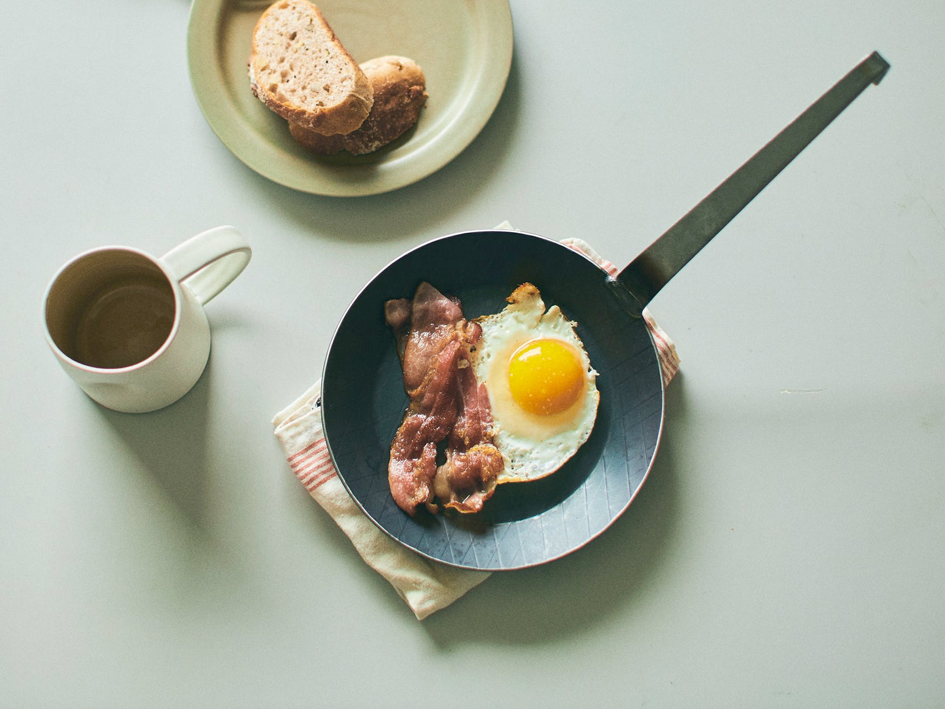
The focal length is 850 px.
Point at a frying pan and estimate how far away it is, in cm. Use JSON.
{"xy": [600, 331], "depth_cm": 51.7}
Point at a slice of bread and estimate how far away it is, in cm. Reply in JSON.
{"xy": [384, 112], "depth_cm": 51.4}
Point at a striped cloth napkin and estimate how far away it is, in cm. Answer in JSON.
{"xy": [357, 524], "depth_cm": 50.8}
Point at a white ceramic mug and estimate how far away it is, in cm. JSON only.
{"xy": [140, 318], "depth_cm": 48.1}
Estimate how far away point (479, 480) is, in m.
0.49
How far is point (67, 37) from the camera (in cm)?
53.7
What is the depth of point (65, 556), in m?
0.51
